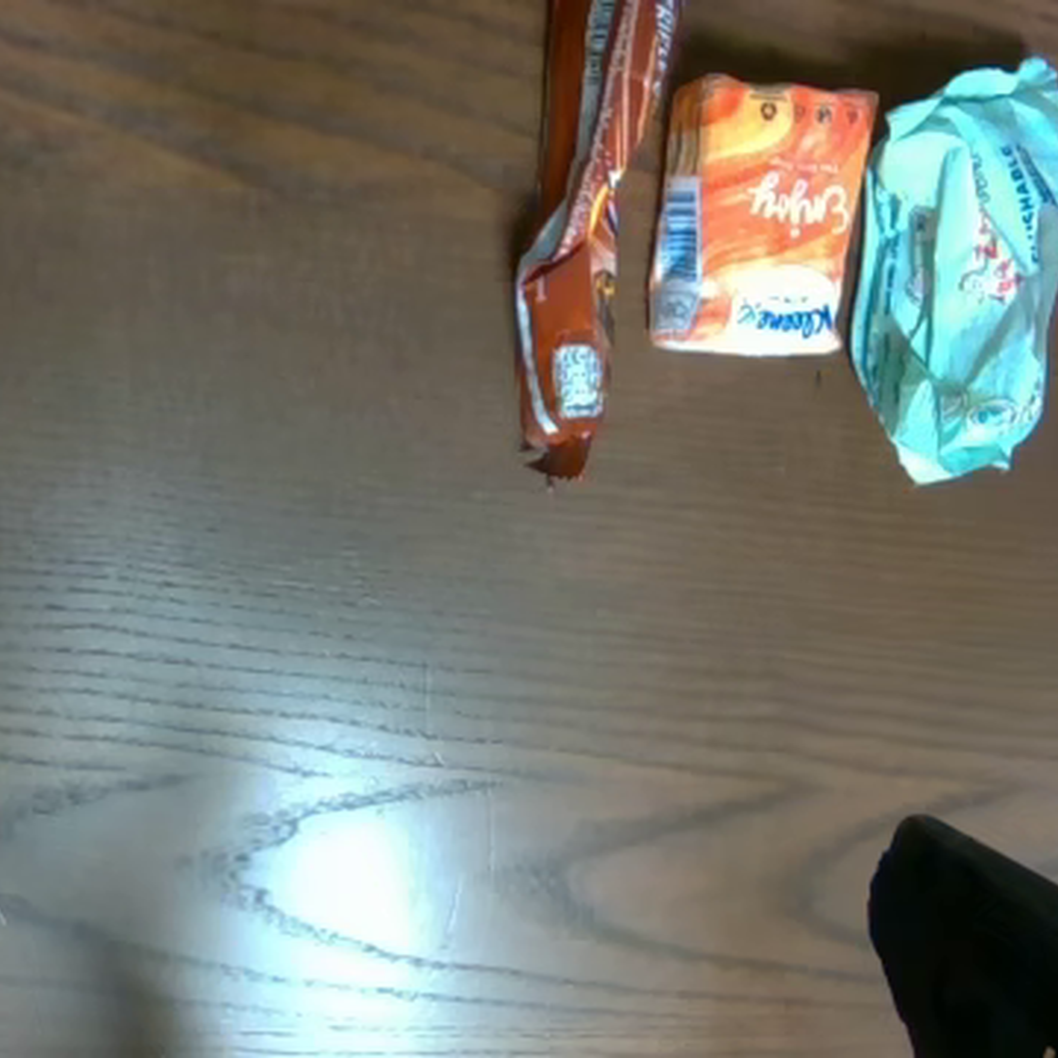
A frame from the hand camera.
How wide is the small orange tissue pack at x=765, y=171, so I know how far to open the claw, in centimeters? 5.4
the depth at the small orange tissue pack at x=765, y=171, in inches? 10.2
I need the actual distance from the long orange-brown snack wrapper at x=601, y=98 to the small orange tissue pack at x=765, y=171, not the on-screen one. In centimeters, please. 5.0
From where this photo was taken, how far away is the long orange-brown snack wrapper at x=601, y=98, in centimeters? 24.7
